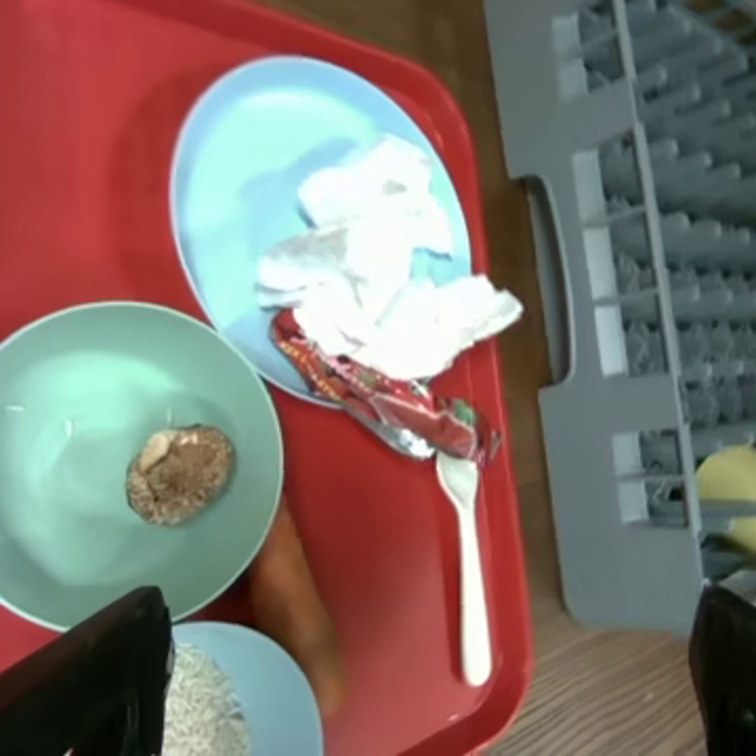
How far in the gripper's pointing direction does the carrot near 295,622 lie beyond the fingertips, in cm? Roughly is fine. Approximately 15 centimeters.
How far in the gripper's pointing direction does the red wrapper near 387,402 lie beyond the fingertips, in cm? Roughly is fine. Approximately 24 centimeters.
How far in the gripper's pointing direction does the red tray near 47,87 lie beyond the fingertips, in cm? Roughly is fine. Approximately 24 centimeters.
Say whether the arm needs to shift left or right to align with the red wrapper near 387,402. From what I can see, left.
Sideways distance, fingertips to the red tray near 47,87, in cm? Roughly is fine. 16 centimeters left to line up with the red tray near 47,87.
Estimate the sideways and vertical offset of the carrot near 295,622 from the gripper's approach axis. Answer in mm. The sideways and vertical offset from the gripper's axis to the carrot near 295,622 is 62 millimeters left and 153 millimeters down.
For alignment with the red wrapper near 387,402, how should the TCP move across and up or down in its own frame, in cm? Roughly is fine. The in-plane displacement from the gripper axis to the red wrapper near 387,402 amounts to 3 centimeters left and 9 centimeters down.
